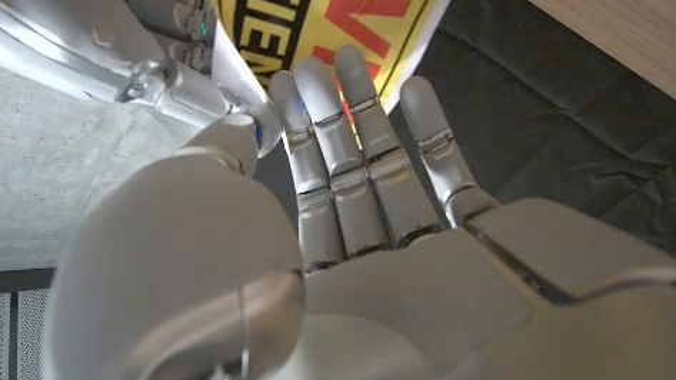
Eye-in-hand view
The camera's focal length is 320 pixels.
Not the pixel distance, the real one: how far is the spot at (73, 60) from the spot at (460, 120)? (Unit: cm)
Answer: Around 52.4 centimetres
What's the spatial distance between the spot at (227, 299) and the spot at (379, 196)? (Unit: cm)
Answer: Around 8.6 centimetres
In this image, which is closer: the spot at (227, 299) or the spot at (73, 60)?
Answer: The spot at (227, 299)
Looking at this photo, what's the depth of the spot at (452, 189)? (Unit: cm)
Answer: Around 13.2 centimetres
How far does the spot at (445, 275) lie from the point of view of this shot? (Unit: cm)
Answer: Around 6.3 centimetres
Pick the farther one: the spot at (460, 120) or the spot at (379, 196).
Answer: The spot at (460, 120)
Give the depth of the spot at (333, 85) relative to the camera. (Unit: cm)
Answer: Around 13.2 centimetres
